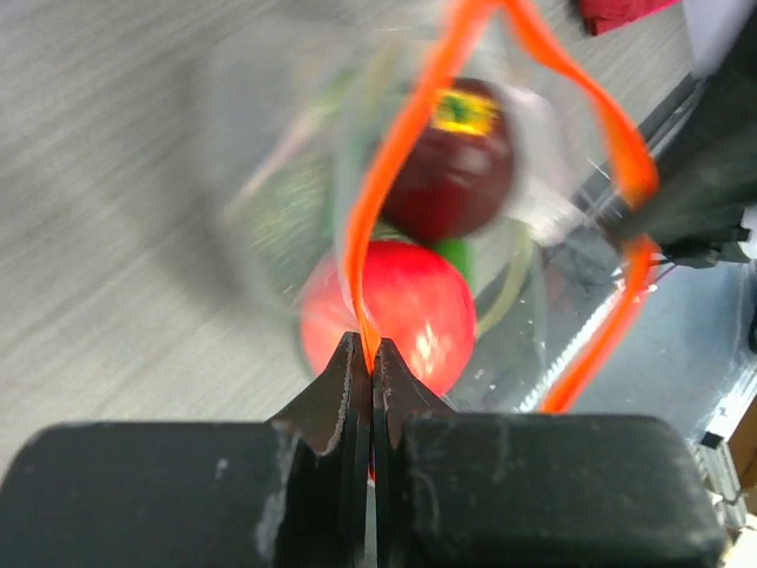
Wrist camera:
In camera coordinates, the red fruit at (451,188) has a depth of 20.1 centimeters.
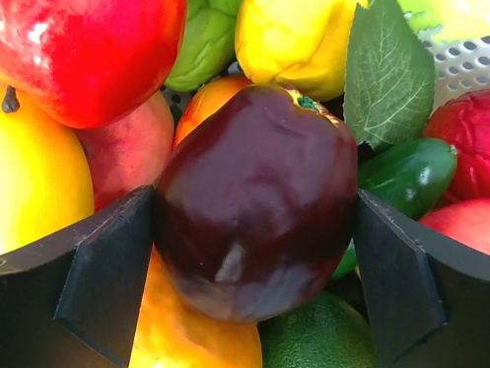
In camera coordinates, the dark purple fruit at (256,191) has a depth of 11.2 centimeters.
